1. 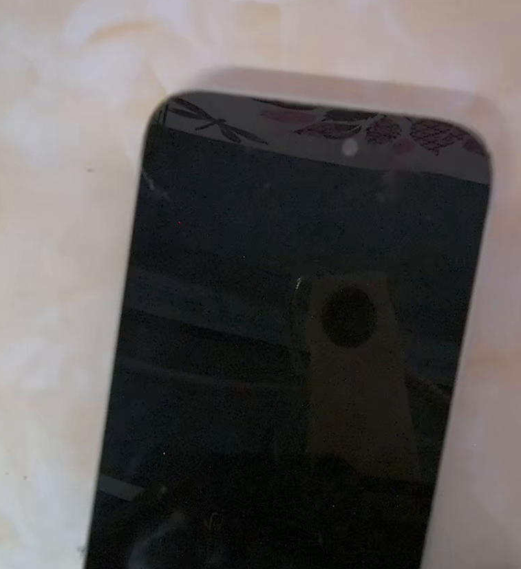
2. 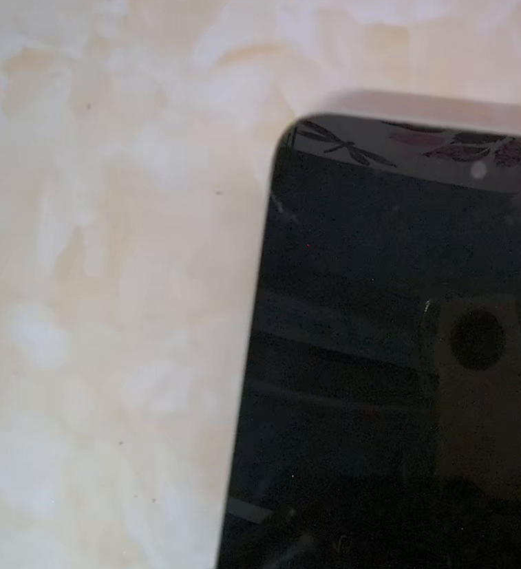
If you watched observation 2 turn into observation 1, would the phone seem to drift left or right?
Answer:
left
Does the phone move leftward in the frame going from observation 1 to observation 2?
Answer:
no
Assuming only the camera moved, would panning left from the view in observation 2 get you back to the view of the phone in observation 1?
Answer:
no
